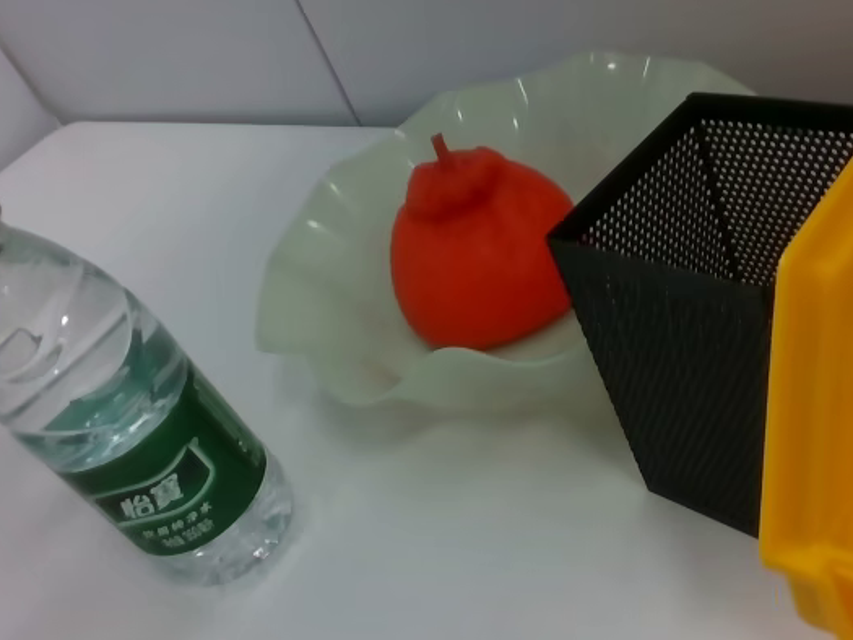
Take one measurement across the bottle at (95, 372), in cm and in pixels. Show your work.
Physical size ≈ 5.9 cm
Endpoints: (28, 449), (151, 310)
Apparent size = √((151 − 28)² + (449 − 310)²) = 186 px
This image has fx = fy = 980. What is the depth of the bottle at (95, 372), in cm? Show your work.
Distance from the camera = focal length × physical size ÷ apparent size = 980 × 5.9 ÷ 186 = 31.1 cm
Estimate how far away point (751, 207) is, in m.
0.30
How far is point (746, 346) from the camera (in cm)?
23.8
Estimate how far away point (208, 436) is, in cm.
33.9
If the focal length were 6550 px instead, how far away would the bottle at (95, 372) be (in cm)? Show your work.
Distance from the camera = focal length × physical size ÷ apparent size = 6550 × 5.9 ÷ 186 = 207.8 cm
